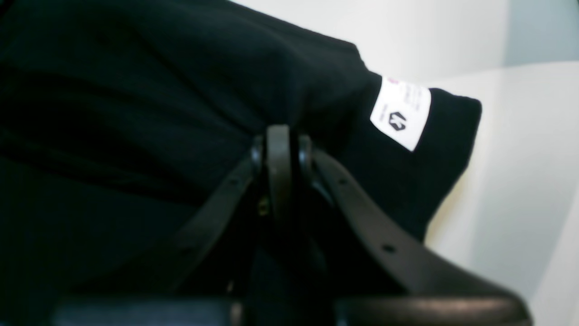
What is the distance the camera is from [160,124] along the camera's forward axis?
0.131 metres

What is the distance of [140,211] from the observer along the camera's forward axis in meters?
0.132

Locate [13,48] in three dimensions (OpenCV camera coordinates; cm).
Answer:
(-14.5, -6.0, 12.7)

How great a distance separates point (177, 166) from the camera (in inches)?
5.00

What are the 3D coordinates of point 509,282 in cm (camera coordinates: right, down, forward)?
(15.6, 8.5, 17.4)

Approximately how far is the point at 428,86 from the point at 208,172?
0.162 metres

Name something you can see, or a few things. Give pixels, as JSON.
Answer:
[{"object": "white label", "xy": [400, 119]}]

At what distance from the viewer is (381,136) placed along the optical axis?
0.143m

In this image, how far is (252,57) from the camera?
0.132 meters

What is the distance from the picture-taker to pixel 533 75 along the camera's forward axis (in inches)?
7.72

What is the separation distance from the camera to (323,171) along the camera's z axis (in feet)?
0.293

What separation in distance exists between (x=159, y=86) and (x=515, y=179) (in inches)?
9.84

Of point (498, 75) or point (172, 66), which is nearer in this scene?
point (172, 66)

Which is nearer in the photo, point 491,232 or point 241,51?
point 241,51

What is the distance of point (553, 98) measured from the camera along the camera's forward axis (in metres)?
0.197

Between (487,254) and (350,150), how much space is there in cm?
13.0

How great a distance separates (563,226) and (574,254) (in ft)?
0.077
